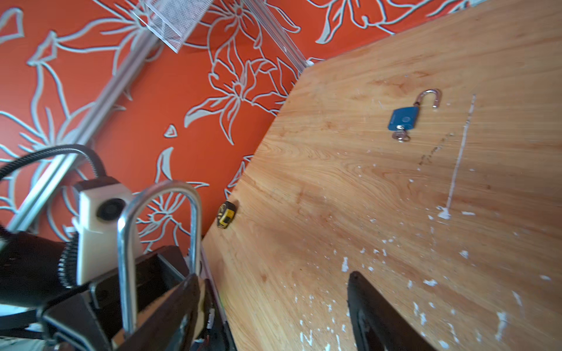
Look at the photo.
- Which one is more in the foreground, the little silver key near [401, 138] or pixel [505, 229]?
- pixel [505, 229]
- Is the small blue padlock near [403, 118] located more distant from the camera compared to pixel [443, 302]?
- yep
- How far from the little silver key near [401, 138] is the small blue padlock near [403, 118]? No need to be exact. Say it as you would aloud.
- three centimetres
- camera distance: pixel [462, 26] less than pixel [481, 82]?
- nope
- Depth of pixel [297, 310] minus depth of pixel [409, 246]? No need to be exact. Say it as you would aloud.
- six centimetres
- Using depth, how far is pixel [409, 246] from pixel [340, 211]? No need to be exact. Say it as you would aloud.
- eleven centimetres
